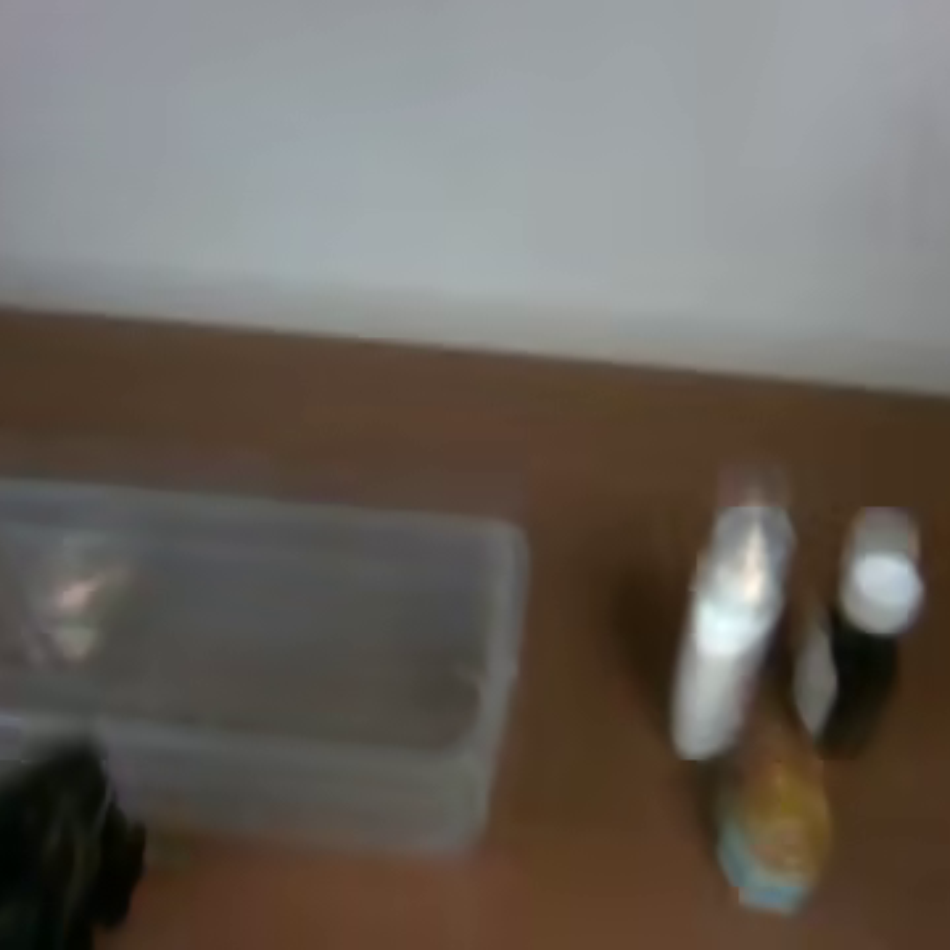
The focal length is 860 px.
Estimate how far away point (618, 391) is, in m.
0.635
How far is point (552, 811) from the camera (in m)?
0.403
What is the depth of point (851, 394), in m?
0.633
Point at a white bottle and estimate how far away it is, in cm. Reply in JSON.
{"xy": [742, 566], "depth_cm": 35.3}
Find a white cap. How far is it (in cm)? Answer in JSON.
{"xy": [882, 589], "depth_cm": 36.8}
